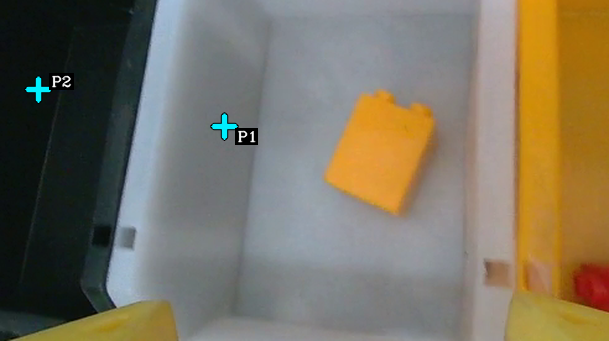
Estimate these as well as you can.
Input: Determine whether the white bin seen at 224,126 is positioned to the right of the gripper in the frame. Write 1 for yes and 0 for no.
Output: 0
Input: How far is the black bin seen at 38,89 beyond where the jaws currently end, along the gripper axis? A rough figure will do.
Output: 17 centimetres
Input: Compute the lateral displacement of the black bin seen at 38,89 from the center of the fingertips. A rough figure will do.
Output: 15 centimetres to the left
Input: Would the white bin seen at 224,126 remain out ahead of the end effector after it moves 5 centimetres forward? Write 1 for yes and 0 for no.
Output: 1
